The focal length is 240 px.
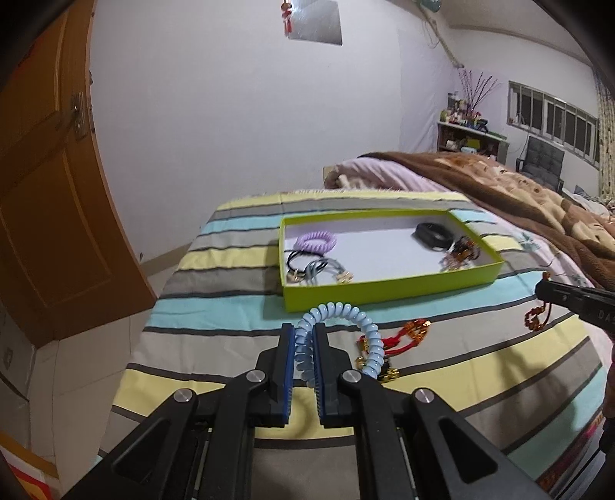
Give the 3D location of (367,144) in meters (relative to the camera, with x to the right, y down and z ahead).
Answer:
(0.461, -0.916, 1.533)

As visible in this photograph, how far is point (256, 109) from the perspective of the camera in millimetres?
1040

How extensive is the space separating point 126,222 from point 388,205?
1.242m

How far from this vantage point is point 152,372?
0.175m

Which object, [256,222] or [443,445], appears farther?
[256,222]

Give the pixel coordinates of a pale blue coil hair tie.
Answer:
[346, 331]

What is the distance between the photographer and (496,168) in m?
1.044

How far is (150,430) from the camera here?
0.047 metres

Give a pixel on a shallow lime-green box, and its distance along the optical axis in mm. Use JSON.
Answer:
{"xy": [384, 287], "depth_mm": 220}

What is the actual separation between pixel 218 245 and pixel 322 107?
1.314 m

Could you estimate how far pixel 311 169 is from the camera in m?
1.415

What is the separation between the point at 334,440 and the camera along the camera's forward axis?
0.133 meters

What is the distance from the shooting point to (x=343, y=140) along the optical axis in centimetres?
141.5

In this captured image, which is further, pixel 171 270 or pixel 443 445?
pixel 171 270

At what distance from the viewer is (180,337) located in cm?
21.1

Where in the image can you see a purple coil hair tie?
(316, 242)

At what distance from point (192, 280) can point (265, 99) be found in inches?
47.15

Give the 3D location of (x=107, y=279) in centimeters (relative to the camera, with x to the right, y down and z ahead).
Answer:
(-85.7, 4.5, 76.2)

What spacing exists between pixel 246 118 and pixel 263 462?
133.6 centimetres

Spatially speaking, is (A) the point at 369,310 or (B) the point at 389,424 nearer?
(B) the point at 389,424

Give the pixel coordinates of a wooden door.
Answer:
(50, 192)

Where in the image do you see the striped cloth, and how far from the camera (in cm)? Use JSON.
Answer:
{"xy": [238, 308], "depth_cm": 24.1}
